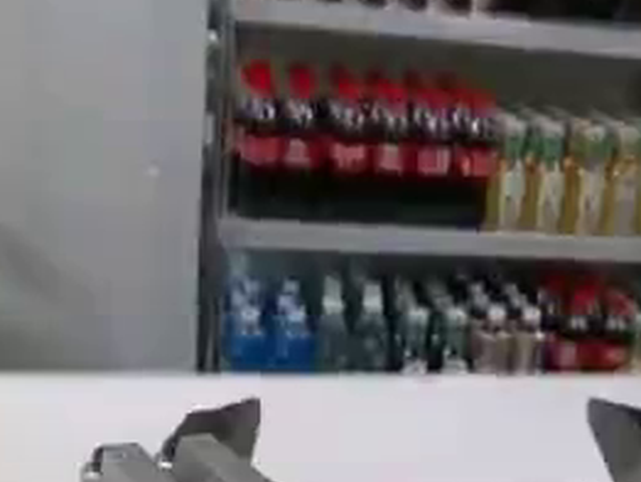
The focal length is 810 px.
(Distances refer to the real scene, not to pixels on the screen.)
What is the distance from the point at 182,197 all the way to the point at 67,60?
0.387m

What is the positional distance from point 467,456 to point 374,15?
2.969ft

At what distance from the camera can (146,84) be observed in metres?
1.812

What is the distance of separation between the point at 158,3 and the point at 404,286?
0.823m

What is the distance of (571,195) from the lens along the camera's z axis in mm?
1399

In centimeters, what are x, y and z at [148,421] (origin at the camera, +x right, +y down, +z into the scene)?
(-11.3, 12.0, 55.3)

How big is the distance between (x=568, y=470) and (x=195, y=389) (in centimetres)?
26.8

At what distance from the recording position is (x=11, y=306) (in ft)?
6.306

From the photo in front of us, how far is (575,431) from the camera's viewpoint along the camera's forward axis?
1.859ft

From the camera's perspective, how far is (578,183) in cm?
139.1

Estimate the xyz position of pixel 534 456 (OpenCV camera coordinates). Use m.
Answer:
(0.143, 0.143, 0.534)

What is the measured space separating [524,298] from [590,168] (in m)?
0.281

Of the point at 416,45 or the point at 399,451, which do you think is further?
the point at 416,45

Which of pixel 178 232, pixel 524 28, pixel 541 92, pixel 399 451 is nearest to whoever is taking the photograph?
pixel 399 451

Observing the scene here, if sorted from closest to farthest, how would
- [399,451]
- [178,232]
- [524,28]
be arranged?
[399,451]
[524,28]
[178,232]

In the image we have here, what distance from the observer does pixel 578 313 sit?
4.691 ft

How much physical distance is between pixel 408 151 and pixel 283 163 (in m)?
0.209

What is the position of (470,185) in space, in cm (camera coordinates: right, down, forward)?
(26.3, -9.7, 139.6)

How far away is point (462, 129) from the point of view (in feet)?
4.449

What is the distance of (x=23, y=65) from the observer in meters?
1.796

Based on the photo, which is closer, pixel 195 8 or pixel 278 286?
pixel 278 286

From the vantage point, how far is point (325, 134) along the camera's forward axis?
52.71 inches

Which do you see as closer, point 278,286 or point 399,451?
point 399,451
